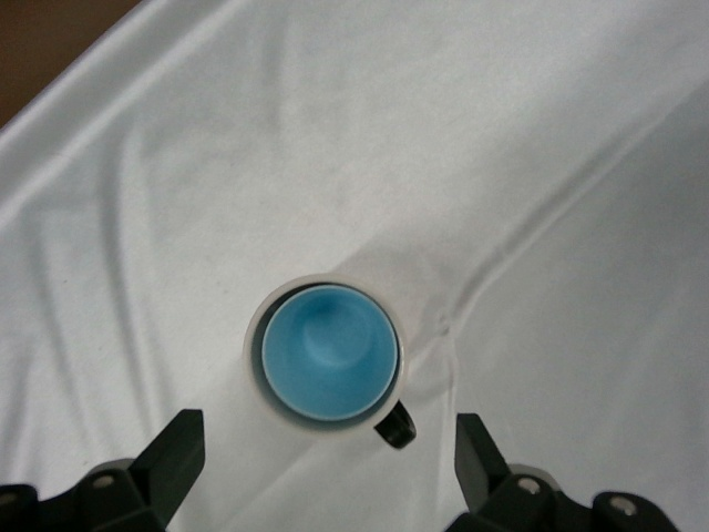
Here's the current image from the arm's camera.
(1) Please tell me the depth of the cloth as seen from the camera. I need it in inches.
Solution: around 12.8 inches
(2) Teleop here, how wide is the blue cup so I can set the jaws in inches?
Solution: around 3.0 inches
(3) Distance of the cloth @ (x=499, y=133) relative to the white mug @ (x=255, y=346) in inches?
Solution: around 9.3 inches
